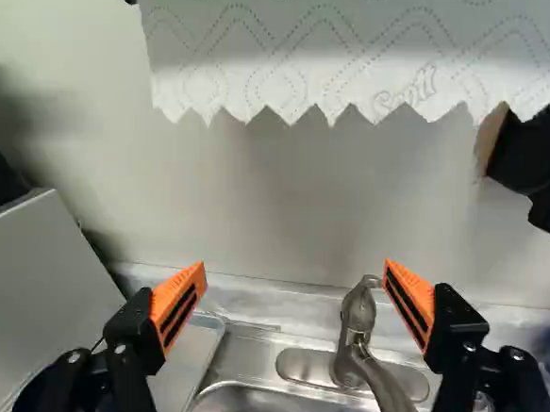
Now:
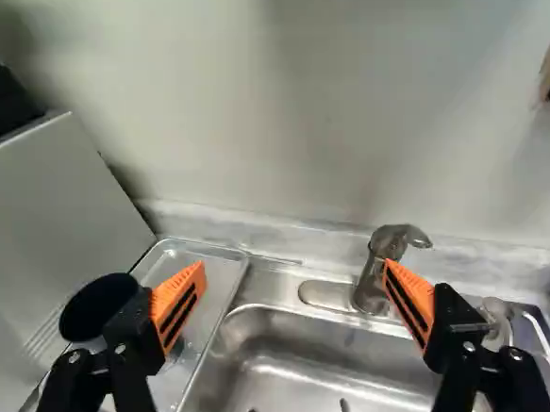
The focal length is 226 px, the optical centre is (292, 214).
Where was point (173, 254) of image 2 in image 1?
hidden
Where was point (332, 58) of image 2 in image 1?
[294, 146]
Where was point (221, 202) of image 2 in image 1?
hidden
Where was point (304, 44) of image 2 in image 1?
[269, 135]
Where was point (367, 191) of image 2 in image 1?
[339, 255]
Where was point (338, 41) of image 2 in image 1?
[297, 133]
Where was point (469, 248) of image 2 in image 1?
hidden
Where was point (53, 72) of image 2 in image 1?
[44, 150]
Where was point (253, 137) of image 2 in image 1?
[228, 207]
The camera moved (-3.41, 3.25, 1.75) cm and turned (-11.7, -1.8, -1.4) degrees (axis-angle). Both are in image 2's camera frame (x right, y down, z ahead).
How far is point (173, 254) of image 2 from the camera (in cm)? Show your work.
Same point in image 1: hidden, so can't triangulate
Estimated depth ≈ 54.3 cm
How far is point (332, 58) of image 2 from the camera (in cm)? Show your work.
Same point in image 1: (294, 146)
Lens distortion: small
Corrected for the turn = (294, 146) rotated by (11.7, 1.8, 1.4) degrees = (304, 92)
Parallax in y = 92 - 58 = 34 px
Pixels from centre = 92 - 214 = -122 px
Depth = (focal length * move down - pixels from centre * move ahead) / parallax = (226 * 3.25 - (-122) * 1.75) / 34 = (734.5 - (-213.5)) / 34 = 948 / 34 = 27.9 cm
